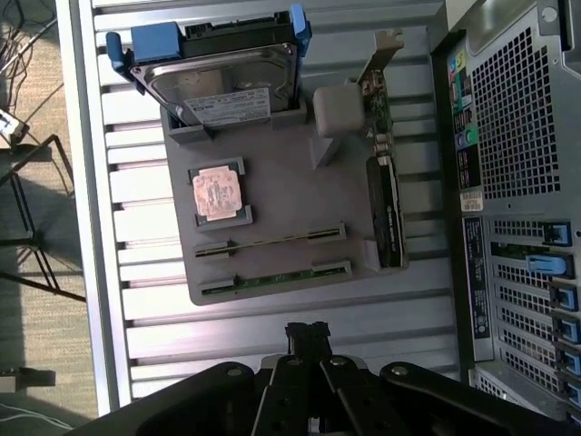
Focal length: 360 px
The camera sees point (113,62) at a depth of 19.9 cm.
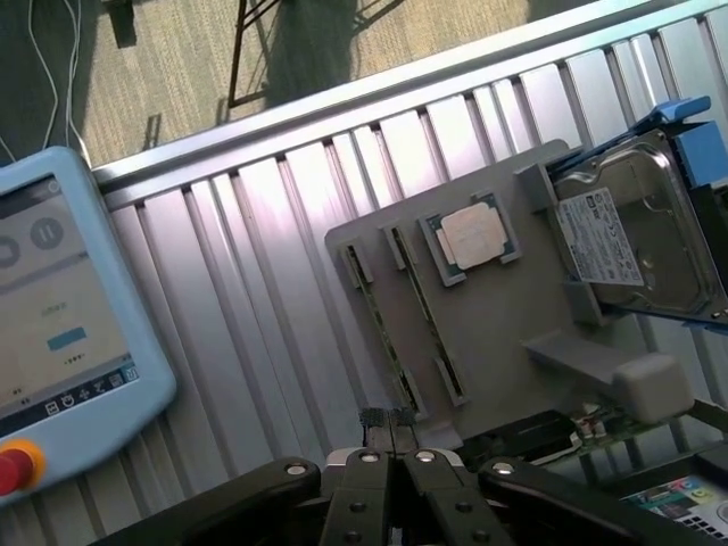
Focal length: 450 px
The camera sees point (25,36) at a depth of 119.7 cm.
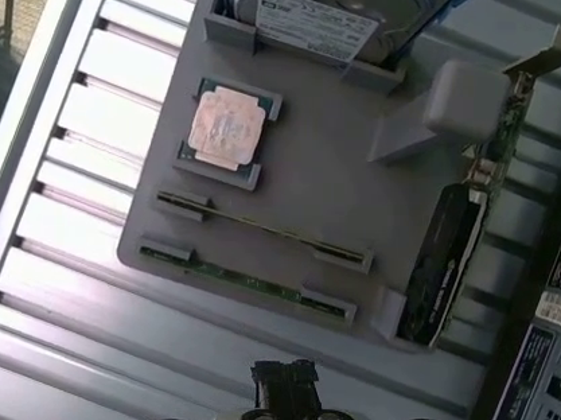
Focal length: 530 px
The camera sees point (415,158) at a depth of 36.0 cm.
